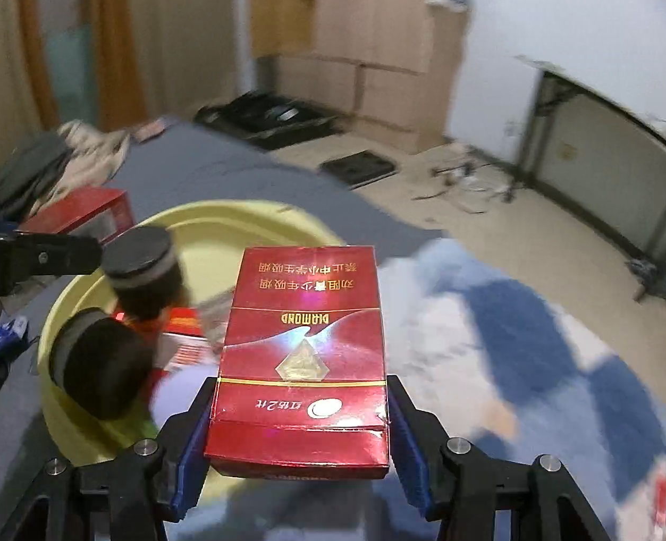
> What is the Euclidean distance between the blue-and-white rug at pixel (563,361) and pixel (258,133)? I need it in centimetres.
148.1
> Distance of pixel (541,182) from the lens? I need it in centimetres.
145.4
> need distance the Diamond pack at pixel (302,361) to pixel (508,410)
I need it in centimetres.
18.6
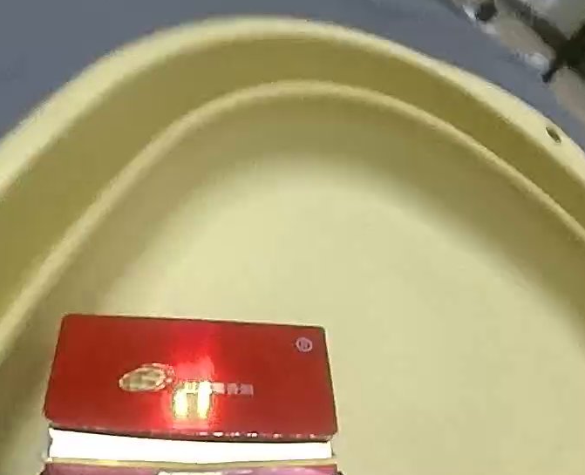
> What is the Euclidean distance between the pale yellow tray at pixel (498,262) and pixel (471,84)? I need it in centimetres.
5.5
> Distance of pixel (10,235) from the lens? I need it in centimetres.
9.0
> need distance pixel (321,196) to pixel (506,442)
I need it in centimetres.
8.4
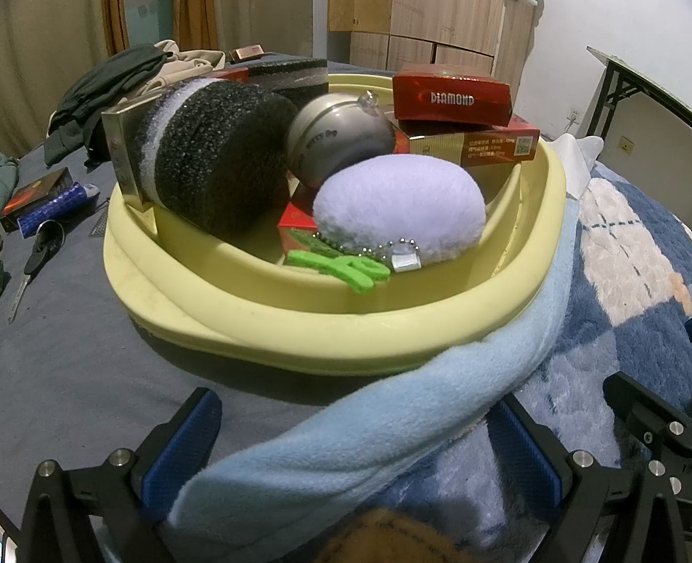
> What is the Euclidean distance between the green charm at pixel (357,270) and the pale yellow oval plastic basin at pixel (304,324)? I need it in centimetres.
1.9
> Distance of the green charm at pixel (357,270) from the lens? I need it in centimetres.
8.1
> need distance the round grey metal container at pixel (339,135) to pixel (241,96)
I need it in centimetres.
3.7
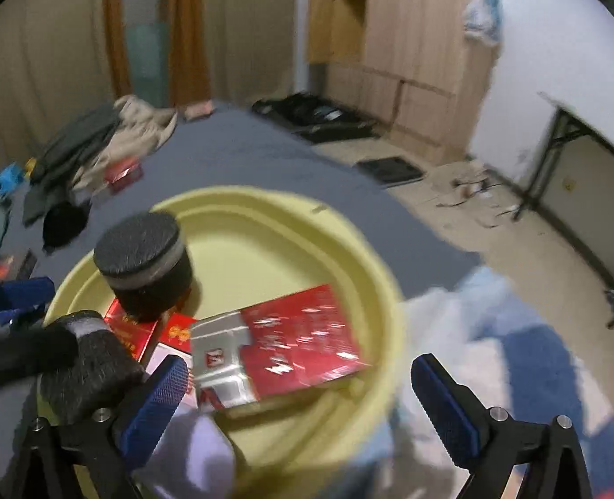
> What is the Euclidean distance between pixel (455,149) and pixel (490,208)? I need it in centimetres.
43.4
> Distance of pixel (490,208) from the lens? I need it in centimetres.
116.2
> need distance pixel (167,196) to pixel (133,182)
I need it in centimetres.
8.4
